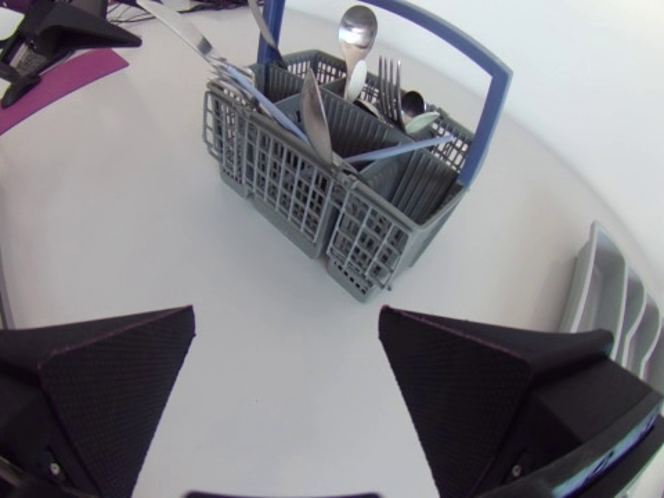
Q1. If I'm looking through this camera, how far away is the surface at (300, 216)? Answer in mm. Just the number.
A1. 250

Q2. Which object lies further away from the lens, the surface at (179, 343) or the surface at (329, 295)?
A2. surface at (329, 295)

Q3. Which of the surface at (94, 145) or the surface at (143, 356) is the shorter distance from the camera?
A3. surface at (143, 356)

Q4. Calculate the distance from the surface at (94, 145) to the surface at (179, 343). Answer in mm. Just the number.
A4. 409

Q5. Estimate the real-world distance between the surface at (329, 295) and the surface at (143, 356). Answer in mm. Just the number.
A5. 218

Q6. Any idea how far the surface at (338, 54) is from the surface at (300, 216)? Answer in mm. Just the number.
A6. 509

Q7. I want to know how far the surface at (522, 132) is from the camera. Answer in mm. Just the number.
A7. 556

